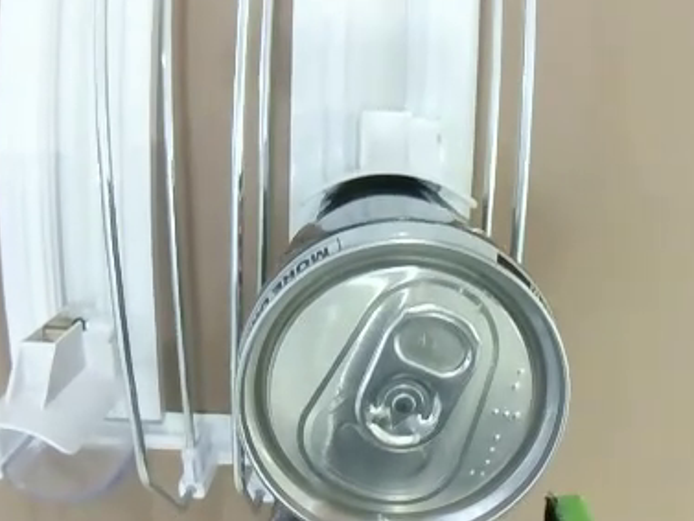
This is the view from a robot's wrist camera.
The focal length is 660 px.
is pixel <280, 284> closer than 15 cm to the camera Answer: yes
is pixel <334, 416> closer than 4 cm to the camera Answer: no
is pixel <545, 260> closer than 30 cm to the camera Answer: yes
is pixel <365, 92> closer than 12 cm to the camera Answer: no
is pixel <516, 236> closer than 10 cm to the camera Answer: no
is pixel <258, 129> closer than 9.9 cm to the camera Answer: no
